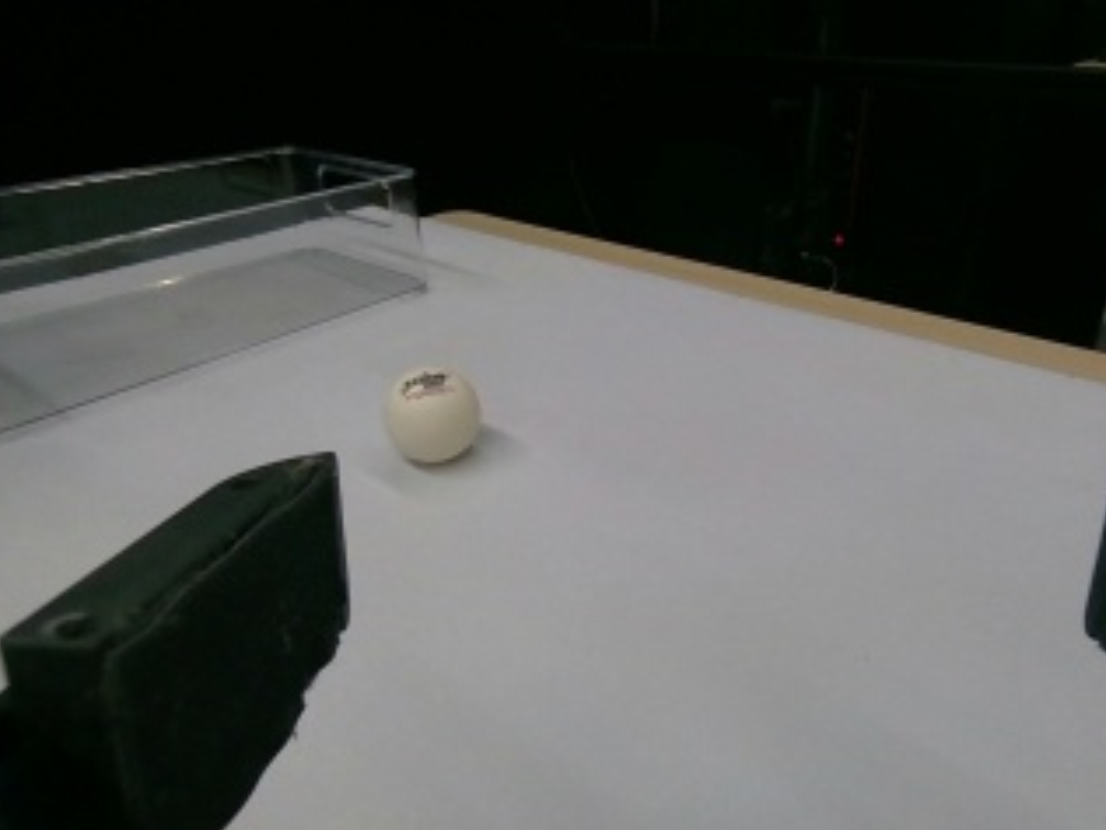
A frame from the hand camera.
left or right: which way does the white ping-pong ball go to reach the box @ [92, 281]?

left

Is the white ping-pong ball more than 8 centimeters in width?

no

To land on the box @ [92, 281], should the white ping-pong ball move up or down on screen?

up

